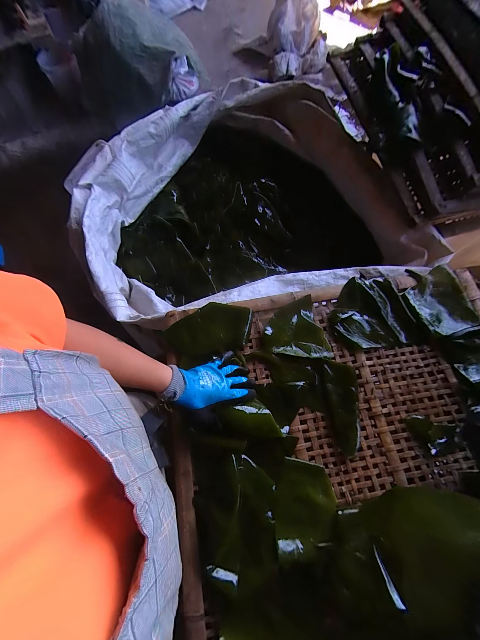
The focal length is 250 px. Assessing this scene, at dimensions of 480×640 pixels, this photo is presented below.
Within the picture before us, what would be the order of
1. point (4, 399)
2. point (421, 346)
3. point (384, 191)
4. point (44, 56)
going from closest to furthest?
point (4, 399), point (421, 346), point (384, 191), point (44, 56)

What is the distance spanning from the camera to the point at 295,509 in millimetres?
463

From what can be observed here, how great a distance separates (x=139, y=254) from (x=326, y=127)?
3.000 ft

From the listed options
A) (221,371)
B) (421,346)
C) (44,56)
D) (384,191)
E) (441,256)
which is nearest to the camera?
(221,371)

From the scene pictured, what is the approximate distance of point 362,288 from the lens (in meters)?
0.610

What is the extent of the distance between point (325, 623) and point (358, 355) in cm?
47.1

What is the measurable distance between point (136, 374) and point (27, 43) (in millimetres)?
1872

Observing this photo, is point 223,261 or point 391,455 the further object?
point 223,261

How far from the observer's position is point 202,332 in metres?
0.570

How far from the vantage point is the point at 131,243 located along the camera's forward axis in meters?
1.004

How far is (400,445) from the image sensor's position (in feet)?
1.664

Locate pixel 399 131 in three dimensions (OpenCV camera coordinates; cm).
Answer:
(49.8, -58.7, 76.8)

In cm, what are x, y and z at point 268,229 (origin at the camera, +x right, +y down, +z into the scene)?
(12.2, -38.7, 104.7)

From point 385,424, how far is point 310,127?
44.85 inches

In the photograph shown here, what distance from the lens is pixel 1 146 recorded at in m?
1.454

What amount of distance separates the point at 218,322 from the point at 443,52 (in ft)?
3.601

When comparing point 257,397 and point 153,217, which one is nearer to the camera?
point 257,397

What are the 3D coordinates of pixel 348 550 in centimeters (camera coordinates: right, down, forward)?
(19.3, 41.1, 43.9)

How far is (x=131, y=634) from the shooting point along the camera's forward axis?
0.153 meters

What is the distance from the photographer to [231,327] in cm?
56.7

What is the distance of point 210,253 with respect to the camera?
3.518ft

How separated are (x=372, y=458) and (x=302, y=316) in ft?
1.070

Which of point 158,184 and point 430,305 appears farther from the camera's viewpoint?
point 158,184
